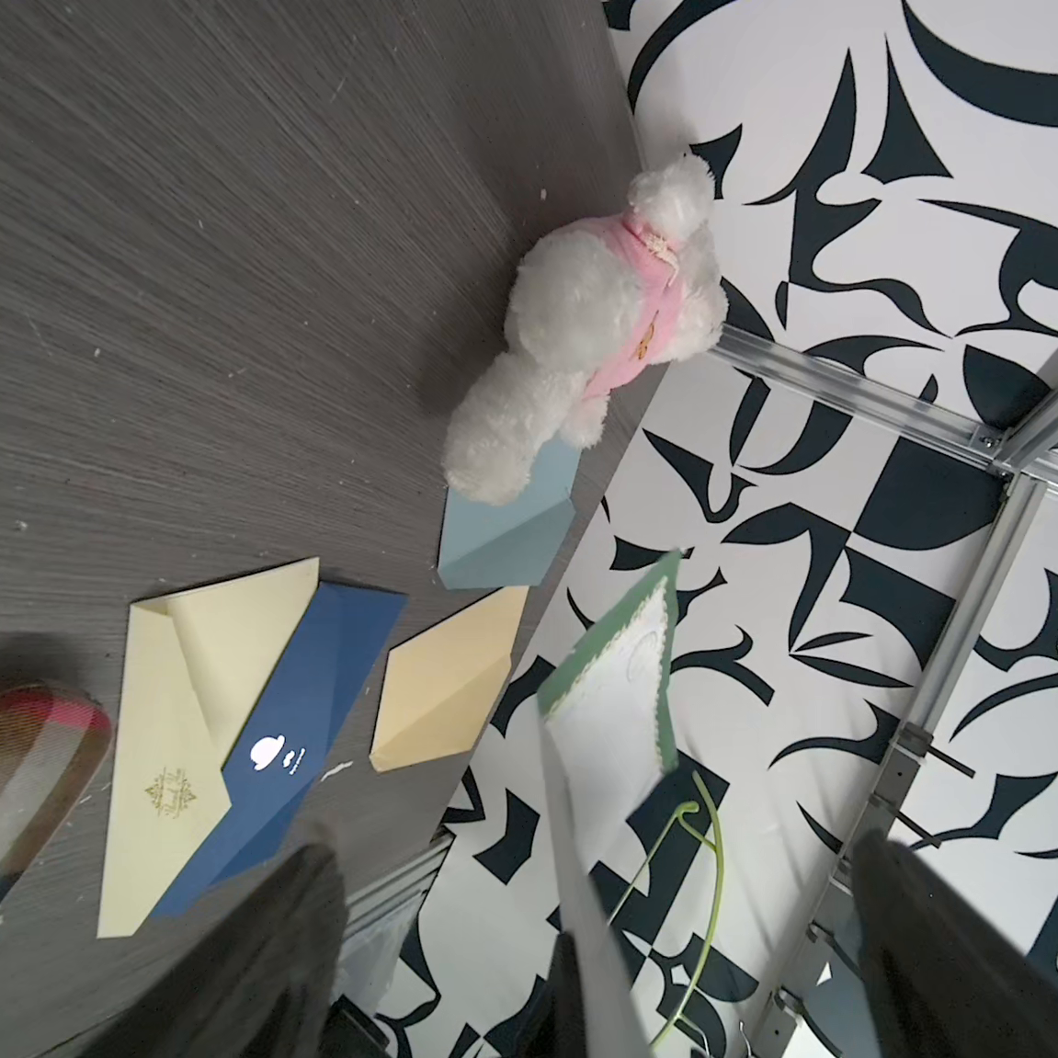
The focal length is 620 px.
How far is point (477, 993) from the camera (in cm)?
80.1
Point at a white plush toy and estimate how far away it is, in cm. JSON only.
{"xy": [619, 304], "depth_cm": 32.1}
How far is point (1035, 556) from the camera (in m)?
0.711
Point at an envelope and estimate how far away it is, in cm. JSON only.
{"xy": [209, 637], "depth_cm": 34.3}
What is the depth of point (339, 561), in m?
0.413
